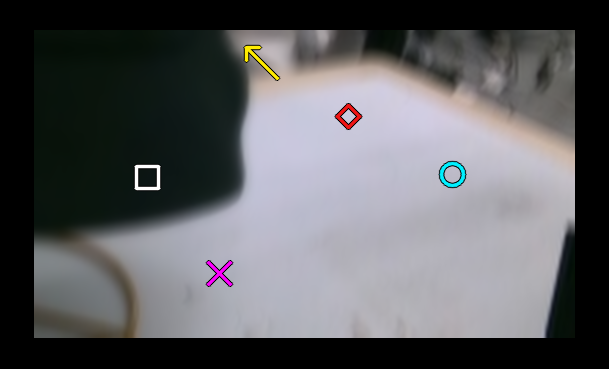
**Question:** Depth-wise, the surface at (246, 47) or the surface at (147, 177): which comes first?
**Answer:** The surface at (147, 177).

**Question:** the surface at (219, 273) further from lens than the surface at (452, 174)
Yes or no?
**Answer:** No.

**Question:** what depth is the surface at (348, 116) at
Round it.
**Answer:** 72 cm.

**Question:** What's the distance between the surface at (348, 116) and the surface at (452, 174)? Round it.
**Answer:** 14 cm.

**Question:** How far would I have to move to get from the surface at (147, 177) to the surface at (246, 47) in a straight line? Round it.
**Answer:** 257 cm.

